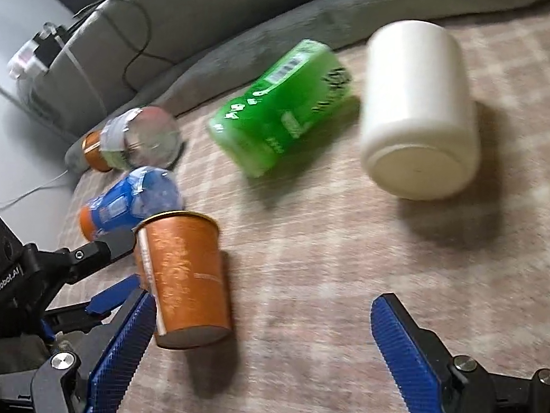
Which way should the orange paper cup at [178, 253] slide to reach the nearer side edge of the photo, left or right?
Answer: Left.
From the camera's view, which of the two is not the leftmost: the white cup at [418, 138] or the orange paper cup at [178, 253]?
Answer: The white cup.
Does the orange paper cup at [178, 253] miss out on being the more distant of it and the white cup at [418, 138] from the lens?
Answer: No.
